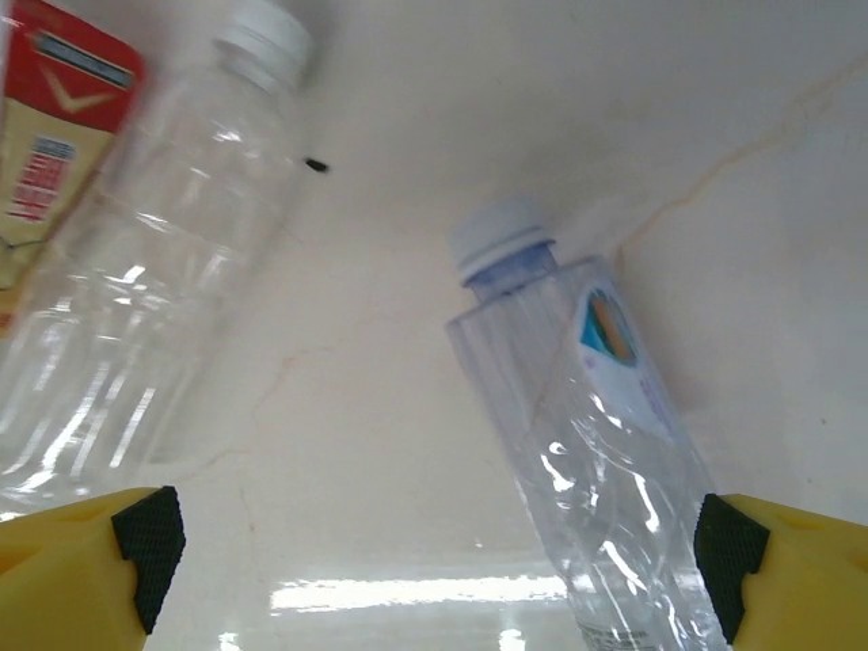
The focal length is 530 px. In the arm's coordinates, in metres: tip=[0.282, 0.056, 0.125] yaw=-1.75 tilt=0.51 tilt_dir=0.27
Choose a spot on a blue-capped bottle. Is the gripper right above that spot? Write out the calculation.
Blue-capped bottle: at (613, 480)
Going straight down, the gripper lands at: (507, 409)
Gap right in the image ≈ 0.039 m
Gap up in the image ≈ -0.024 m
Image right, in the arm's axes = (cos(yaw), sin(yaw)) = (cos(-1.75), sin(-1.75)) = (-0.178, -0.984)
Image up, in the arm's axes = (-sin(yaw), cos(yaw)) = (0.984, -0.178)
Move = gap right × image right + gap up × image up = 0.039 × (-0.178, -0.984) + (-0.024) × (0.984, -0.178) = (-0.031, -0.034) m
Goal = tip + move = (0.282, 0.056) + (-0.031, -0.034) = (0.251, 0.022) m
Distance to move = √((-0.031)² + (-0.034)²) = 0.046 m
Lined up (within 0.02 m)? 0.046 ≥ 0.02, so no
